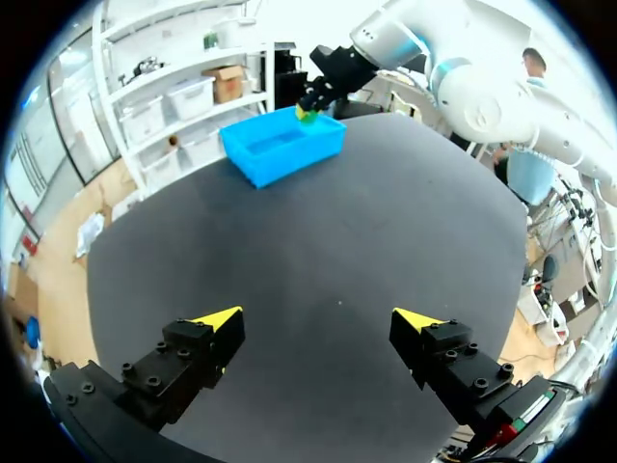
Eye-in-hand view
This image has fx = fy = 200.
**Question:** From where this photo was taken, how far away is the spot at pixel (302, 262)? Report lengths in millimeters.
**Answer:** Roughly 278 millimeters.

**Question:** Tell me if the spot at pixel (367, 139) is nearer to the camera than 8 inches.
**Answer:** no

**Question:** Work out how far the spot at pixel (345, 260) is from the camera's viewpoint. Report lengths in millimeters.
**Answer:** Its depth is about 286 millimeters.

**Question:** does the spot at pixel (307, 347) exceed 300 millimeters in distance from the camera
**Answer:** no

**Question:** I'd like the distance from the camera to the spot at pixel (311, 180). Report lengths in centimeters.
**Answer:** I'd estimate 38.0 centimeters.

